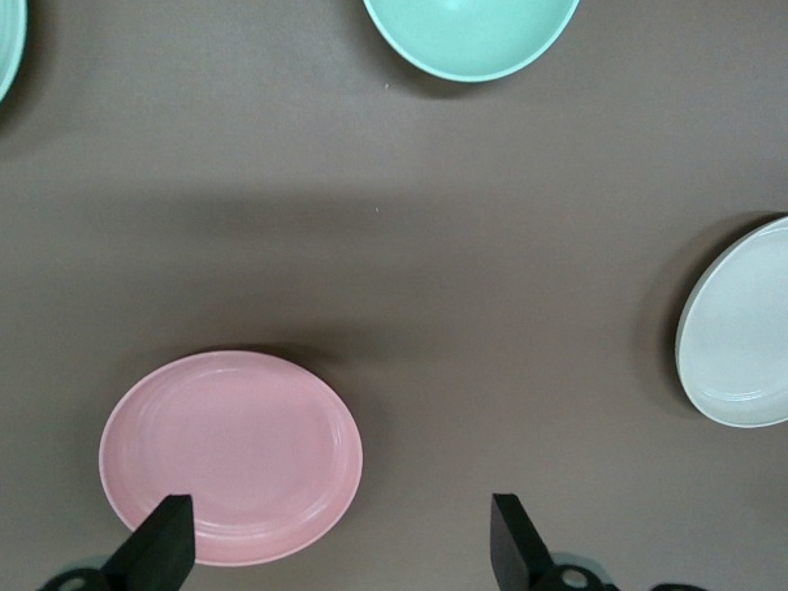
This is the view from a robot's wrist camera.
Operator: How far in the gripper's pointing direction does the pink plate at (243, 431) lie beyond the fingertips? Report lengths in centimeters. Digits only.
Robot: 23.6
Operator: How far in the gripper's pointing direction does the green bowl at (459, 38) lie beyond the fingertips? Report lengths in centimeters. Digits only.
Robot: 17.4
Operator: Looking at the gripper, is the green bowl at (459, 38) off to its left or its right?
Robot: right
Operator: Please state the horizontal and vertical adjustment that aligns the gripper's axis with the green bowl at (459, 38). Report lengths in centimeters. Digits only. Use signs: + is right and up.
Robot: (6.3, 22.3)
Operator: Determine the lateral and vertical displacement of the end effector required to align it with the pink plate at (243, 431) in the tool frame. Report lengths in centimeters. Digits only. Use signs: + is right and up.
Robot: (-9.6, -5.3)
